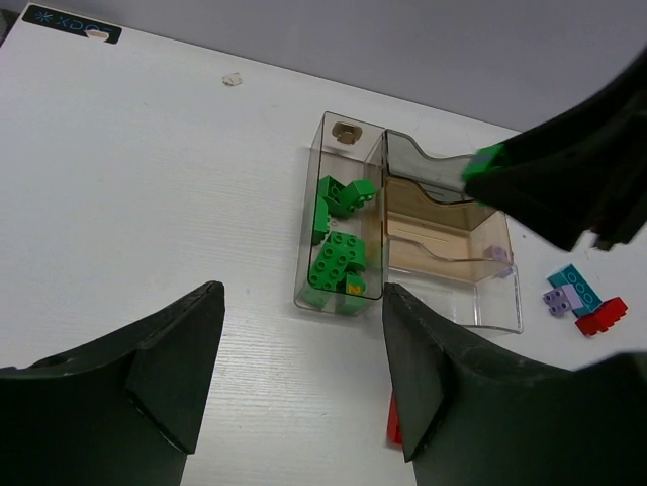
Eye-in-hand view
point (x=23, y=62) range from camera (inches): 18.4
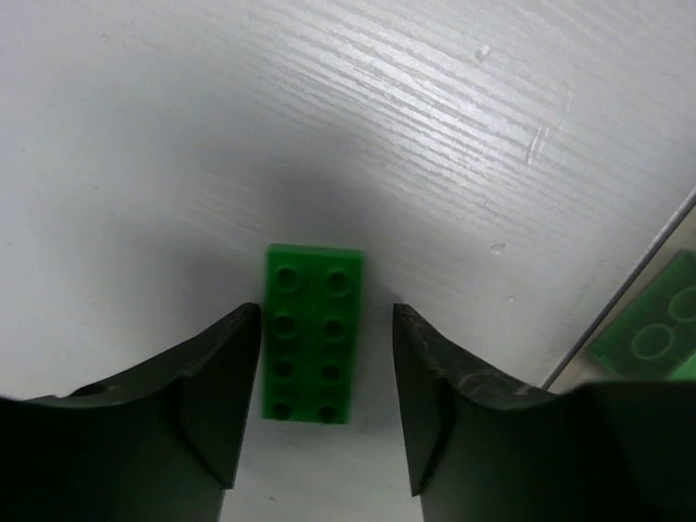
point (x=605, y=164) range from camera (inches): 5.4
